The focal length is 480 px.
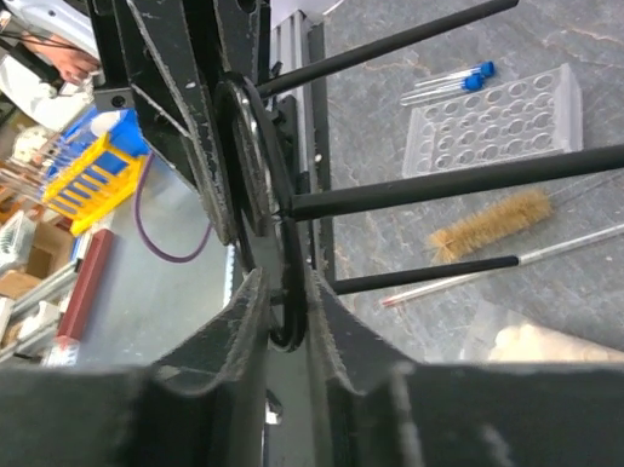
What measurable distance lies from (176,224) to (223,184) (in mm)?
587

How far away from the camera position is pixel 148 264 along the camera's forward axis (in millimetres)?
715

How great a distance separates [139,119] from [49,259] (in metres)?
2.86

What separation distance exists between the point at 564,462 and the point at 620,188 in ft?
1.18

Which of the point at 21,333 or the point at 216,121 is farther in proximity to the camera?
the point at 21,333

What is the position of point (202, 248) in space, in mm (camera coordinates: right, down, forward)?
(-147, 20, 634)

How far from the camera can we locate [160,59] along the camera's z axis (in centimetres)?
15.0

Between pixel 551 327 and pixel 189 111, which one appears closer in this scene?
pixel 189 111

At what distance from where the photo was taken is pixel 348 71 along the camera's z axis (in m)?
0.60

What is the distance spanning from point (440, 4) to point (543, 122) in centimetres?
23.6

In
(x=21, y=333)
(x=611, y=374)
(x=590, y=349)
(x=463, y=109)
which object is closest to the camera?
(x=611, y=374)

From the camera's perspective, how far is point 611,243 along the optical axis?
318mm

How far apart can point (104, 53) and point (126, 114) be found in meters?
0.70

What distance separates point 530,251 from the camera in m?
0.35

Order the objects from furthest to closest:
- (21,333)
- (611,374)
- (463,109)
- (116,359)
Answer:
(21,333) > (116,359) > (463,109) > (611,374)

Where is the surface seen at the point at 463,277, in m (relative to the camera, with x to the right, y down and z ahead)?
(0.119, 0.034, 0.378)

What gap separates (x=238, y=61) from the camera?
0.516ft

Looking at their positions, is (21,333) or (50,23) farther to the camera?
(21,333)

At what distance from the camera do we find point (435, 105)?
461 mm

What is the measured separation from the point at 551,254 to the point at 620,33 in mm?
196

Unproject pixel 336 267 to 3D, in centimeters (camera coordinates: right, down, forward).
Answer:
(2.3, 3.3, 46.7)

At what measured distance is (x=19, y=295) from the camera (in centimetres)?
236.3

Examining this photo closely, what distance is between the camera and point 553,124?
357mm
